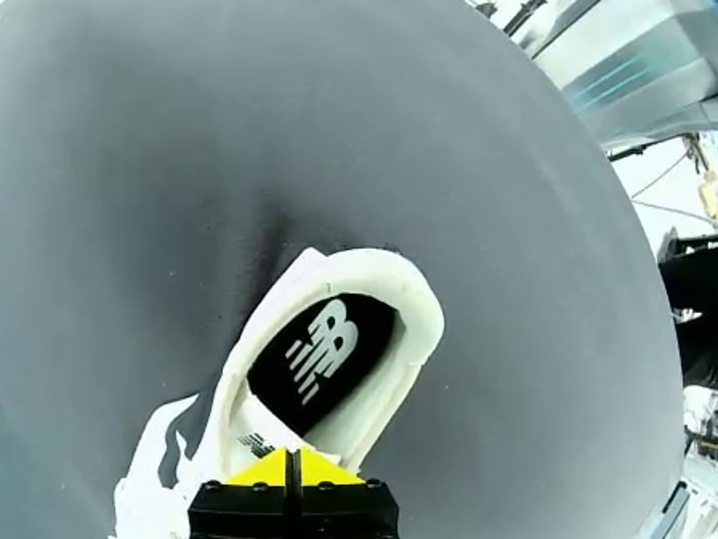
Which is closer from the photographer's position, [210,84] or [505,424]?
[210,84]

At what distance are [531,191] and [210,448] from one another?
1.030 ft

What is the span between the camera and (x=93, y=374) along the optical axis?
183 mm

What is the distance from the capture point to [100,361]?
18.6 centimetres

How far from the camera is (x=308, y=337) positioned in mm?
186

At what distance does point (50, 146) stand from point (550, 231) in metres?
0.453

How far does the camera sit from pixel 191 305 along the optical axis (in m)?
0.207

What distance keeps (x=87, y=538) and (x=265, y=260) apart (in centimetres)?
31.1

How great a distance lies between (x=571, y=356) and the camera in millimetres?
280

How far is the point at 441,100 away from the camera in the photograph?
0.879 feet

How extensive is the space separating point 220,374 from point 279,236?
103 mm

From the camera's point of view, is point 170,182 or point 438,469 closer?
point 170,182

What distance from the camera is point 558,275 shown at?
0.281m

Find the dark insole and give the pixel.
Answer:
[321, 356]

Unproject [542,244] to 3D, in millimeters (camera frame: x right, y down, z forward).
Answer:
(169, -28, 279)

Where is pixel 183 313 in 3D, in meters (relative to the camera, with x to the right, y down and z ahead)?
(-0.118, 0.028, 0.205)

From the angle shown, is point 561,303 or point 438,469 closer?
point 438,469

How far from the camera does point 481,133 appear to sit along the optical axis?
0.274 m
